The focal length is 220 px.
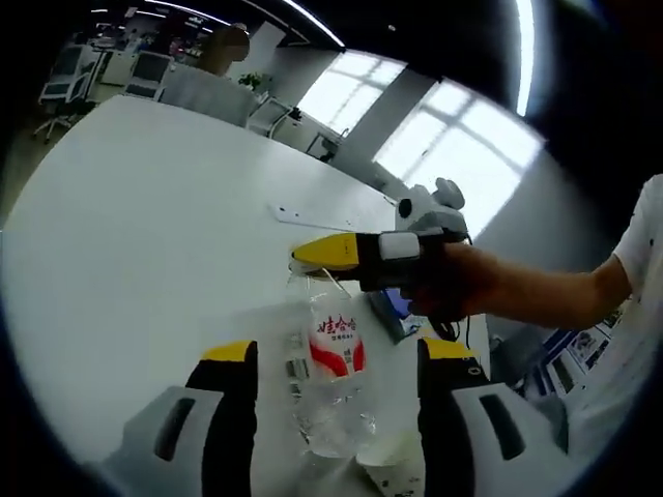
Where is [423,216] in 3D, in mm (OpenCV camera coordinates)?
(85, -29, 206)

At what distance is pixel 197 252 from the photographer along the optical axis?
0.202 metres

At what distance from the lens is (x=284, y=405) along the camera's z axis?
5.53 inches

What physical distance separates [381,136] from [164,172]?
3078 millimetres

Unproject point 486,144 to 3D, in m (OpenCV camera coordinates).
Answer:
(1.836, -1.261, 2.021)

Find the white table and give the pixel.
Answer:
(135, 228)

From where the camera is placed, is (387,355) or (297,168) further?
(297,168)

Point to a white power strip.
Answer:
(300, 218)

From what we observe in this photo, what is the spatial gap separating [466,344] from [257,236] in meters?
0.575

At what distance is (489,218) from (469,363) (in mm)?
2620

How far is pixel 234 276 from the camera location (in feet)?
0.707

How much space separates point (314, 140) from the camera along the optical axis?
2997 mm

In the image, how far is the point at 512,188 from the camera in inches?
73.42

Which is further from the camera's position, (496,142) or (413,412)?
(496,142)

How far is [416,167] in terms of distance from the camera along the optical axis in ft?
8.460

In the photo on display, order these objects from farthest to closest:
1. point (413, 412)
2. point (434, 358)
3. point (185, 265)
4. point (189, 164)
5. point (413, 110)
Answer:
1. point (413, 110)
2. point (189, 164)
3. point (413, 412)
4. point (185, 265)
5. point (434, 358)

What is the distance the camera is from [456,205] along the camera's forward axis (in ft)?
0.713

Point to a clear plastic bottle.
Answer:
(334, 385)

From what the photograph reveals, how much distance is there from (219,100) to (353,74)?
3.660 m

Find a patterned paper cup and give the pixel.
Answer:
(399,474)

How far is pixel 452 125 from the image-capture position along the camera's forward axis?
226.7 centimetres
